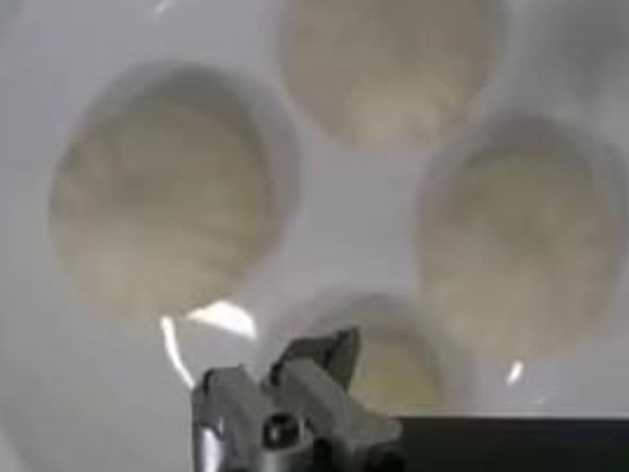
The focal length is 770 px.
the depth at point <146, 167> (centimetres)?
31.6
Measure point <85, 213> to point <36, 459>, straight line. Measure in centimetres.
9.5
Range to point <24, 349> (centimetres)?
32.1
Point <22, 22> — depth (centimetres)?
30.5
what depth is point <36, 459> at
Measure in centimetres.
32.8
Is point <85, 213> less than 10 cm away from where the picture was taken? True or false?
False.
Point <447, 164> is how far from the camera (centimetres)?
30.5
